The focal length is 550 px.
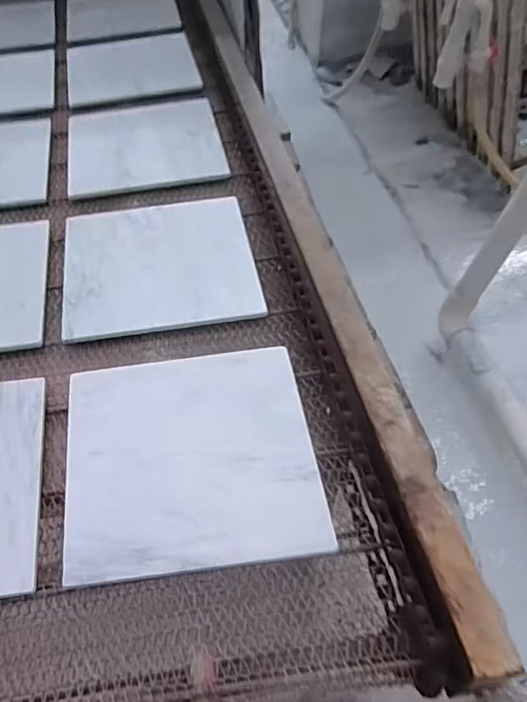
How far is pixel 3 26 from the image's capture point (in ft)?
4.99

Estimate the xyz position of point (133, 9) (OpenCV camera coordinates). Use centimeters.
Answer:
(-35.1, -88.0, 156.4)

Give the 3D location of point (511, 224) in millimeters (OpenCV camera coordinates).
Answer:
(619, -308, 1529)

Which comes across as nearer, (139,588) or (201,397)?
(139,588)

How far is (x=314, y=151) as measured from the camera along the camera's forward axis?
259.0cm

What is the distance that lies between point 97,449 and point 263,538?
0.23 m

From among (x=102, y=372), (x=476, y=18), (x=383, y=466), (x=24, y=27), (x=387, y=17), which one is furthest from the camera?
(x=387, y=17)

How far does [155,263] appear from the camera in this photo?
0.89 m

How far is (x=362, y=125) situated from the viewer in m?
2.65

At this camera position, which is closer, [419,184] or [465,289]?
[465,289]

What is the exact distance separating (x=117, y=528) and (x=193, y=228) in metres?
0.54

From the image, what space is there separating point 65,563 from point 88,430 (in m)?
0.17

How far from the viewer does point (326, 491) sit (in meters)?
0.64

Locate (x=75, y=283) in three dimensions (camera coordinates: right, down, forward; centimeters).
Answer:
(-29.6, -10.3, 85.9)

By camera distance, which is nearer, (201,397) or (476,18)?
(201,397)

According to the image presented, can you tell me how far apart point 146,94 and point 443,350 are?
1.06 m

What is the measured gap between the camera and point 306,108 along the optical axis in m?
2.74

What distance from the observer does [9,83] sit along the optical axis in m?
1.32

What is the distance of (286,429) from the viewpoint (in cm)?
67.7

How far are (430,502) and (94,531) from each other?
0.38 m

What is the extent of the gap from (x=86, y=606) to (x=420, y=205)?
2.13m

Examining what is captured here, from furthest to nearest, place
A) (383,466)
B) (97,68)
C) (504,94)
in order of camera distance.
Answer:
(504,94) → (97,68) → (383,466)

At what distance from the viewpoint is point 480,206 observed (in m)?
2.38
